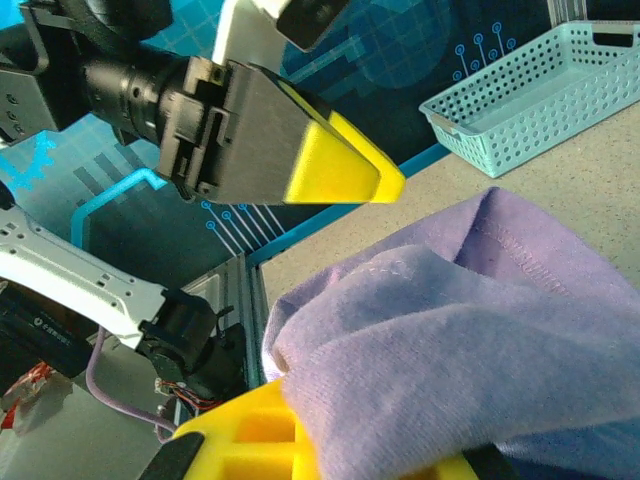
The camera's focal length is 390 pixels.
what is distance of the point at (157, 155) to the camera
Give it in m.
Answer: It's about 0.671 m away.
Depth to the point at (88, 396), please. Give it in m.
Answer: Looks like 0.673 m.
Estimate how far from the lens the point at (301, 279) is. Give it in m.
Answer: 0.625 m or so.
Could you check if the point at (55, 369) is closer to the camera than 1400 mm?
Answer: Yep
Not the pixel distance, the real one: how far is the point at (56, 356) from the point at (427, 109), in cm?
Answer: Approximately 80.1 cm.
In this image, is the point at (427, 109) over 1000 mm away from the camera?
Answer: Nope
